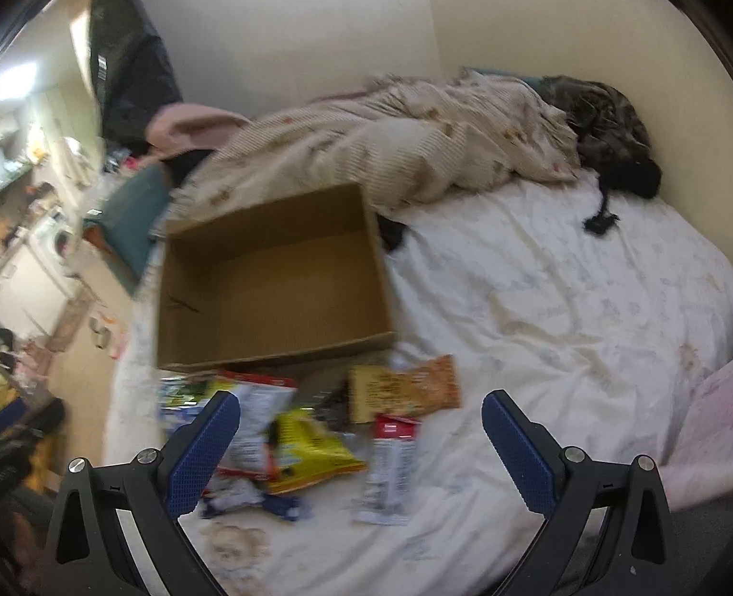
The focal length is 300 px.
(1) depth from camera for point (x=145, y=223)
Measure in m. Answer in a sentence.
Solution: The distance from the camera to point (x=145, y=223) is 0.631 metres.
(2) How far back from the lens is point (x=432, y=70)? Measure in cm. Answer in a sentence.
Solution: In this image, the depth of point (x=432, y=70) is roughly 136.3 centimetres.
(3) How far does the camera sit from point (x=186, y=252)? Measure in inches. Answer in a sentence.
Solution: Looking through the camera, point (x=186, y=252) is about 14.7 inches away.
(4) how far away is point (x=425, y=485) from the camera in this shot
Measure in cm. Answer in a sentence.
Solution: Point (x=425, y=485) appears at a camera distance of 22.7 centimetres.
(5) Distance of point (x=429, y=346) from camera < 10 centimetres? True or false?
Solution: False.
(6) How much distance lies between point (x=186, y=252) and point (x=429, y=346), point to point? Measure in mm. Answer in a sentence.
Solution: From point (x=186, y=252) to point (x=429, y=346) it is 362 millimetres.
